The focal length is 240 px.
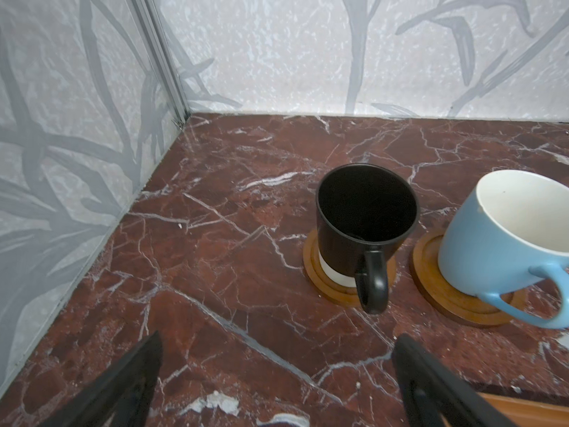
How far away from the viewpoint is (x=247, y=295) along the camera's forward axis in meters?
0.281

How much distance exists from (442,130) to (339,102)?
0.670ft

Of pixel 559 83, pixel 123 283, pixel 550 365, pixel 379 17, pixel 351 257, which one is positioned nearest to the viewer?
pixel 351 257

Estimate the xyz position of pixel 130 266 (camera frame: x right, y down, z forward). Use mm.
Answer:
(-204, 65, 311)

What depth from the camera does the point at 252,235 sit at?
331 mm

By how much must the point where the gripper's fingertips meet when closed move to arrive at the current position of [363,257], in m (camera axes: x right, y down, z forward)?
(0.071, -0.016, 0.111)

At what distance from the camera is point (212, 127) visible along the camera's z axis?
49.7 centimetres

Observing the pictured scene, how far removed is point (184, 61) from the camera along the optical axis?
1.636 ft

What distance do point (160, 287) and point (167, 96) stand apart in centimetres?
42.0

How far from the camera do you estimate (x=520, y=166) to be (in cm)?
38.6

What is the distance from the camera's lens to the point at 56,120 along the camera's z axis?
318 millimetres

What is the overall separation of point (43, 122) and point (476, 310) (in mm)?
555

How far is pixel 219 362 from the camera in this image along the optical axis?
0.242 m

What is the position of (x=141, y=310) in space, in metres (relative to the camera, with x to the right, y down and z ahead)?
(-0.169, 0.106, 0.276)

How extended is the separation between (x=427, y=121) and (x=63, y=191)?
62.1cm

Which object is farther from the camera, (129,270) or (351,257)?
(129,270)

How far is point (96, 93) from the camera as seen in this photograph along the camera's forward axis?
0.370 metres

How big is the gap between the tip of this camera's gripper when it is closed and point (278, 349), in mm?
172

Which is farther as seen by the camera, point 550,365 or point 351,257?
point 550,365

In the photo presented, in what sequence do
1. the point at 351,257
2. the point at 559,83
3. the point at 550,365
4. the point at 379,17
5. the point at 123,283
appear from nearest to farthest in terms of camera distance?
the point at 351,257 → the point at 550,365 → the point at 123,283 → the point at 379,17 → the point at 559,83

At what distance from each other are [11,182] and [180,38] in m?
0.370

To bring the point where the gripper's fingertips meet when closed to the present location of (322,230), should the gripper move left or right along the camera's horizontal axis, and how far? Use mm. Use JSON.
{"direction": "right", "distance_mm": 38}

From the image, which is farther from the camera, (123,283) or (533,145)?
(533,145)

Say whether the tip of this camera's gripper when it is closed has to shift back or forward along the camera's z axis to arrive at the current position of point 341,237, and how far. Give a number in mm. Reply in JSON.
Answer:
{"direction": "forward", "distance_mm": 100}

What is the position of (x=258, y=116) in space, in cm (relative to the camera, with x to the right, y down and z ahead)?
(-5.6, -19.5, 51.2)

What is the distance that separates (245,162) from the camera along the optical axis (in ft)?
1.396

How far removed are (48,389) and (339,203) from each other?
34.6 cm
